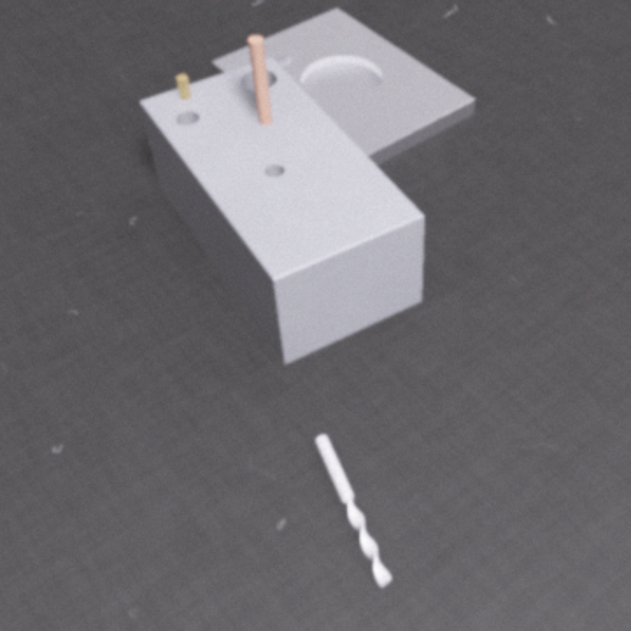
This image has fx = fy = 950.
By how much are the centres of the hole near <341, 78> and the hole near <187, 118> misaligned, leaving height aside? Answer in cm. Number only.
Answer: 10.5
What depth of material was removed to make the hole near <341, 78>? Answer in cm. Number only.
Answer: 0.4
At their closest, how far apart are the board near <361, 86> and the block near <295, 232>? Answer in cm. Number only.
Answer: 0.5
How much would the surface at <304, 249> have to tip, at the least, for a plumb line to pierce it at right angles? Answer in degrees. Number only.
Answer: 0
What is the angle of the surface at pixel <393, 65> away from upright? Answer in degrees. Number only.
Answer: 90
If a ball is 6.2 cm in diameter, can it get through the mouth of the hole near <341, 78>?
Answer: No.
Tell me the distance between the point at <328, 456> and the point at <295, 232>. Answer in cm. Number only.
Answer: 8.4
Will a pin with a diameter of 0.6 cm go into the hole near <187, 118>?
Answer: Yes.
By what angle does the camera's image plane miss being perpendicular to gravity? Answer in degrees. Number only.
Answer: 42
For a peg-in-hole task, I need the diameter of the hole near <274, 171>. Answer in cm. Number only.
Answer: 0.8
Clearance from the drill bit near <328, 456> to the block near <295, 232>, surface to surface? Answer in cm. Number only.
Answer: 4.0
